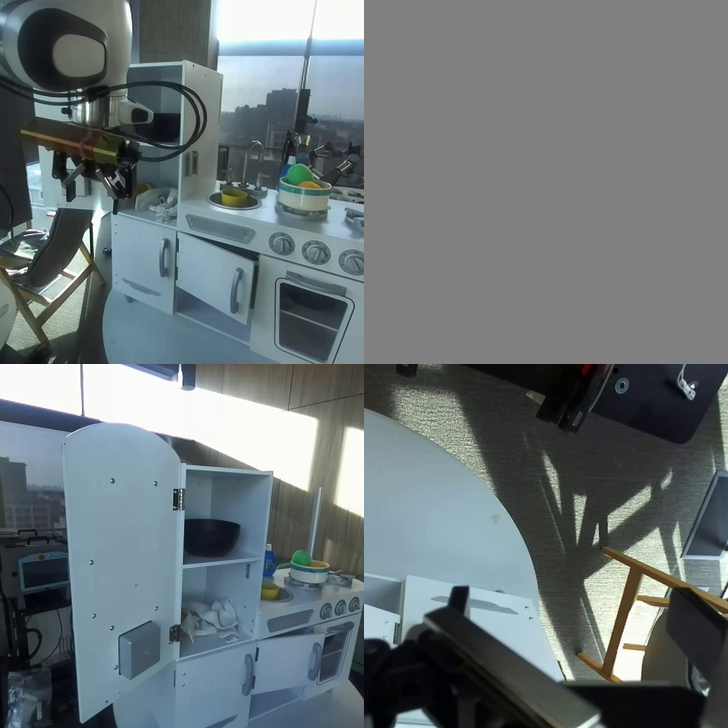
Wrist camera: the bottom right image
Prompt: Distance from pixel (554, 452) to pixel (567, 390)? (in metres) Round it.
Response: approx 1.02 metres

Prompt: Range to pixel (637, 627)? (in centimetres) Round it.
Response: 210 centimetres or so.

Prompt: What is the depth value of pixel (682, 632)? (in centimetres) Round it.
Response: Close to 16 centimetres.

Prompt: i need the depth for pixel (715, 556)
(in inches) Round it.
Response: About 79 inches from the camera.

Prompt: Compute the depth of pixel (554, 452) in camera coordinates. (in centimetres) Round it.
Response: That's 150 centimetres.

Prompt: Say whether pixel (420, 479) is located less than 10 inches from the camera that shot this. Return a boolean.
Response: false

